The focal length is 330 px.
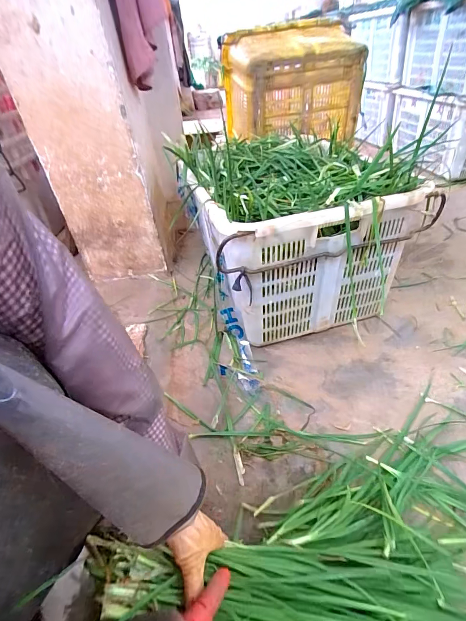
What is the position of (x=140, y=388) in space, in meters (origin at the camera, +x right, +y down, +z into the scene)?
(-0.104, 0.088, 0.375)

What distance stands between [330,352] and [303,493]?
360mm

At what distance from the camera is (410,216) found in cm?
71.5

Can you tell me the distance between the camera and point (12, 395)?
8.40 inches

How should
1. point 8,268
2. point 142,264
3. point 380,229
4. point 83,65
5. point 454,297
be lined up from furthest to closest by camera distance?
point 142,264
point 454,297
point 83,65
point 380,229
point 8,268

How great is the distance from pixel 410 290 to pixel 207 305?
0.62 metres

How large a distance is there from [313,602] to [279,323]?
527 millimetres

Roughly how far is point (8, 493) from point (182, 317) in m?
0.76

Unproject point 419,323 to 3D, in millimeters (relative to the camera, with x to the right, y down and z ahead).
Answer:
(503, 36, 900)

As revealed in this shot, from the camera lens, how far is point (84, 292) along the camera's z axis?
314 mm

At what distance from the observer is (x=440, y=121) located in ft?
4.96

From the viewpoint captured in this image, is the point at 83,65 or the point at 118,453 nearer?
the point at 118,453

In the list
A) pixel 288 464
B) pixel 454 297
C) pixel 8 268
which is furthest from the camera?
pixel 454 297

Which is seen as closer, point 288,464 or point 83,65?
point 288,464

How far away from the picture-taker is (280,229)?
0.63 metres

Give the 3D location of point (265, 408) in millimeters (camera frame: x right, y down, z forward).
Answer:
(70, 215, 728)

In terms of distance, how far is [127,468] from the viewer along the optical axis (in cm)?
25.7

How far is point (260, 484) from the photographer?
60.7cm

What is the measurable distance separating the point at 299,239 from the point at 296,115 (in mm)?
667

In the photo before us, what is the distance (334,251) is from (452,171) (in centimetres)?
130.0

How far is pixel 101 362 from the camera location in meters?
0.33

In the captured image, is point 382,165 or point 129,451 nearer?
point 129,451

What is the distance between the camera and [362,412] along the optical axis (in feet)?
2.32
